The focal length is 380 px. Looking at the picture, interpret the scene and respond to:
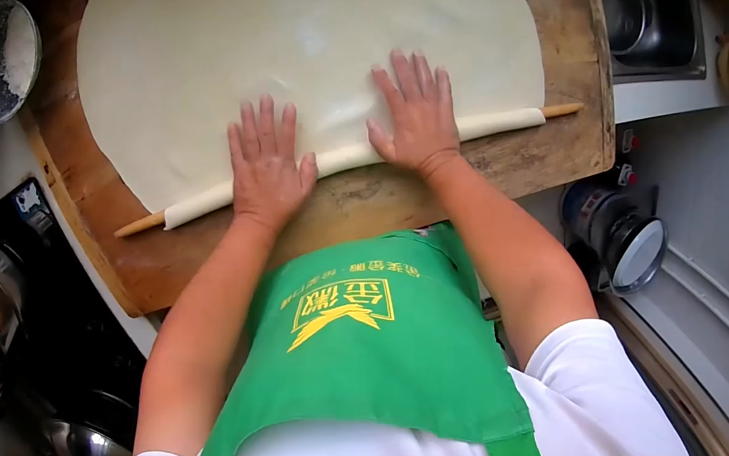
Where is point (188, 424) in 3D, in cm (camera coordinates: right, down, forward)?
(-14.5, 16.1, 25.5)

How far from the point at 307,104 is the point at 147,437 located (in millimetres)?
436

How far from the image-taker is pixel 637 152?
1.124 metres

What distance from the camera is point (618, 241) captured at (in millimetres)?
1106

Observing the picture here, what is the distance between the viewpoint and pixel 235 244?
1.390ft

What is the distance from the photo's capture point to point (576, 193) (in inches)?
55.85

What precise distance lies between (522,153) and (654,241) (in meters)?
0.945

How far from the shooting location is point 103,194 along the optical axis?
0.474 m

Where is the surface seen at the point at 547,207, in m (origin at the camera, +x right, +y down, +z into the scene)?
(0.864, -0.109, 1.621)

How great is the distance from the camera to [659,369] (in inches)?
42.02

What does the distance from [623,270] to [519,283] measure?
1.088m

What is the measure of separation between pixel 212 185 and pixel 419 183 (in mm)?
308

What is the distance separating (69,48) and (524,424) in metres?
0.659

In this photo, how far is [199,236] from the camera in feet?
1.832

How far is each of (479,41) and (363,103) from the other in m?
0.197

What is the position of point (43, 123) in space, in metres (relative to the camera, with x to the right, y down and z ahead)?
(-0.493, -0.178, 0.406)

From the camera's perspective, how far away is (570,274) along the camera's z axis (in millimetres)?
318

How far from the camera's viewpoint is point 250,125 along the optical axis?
45.3 cm
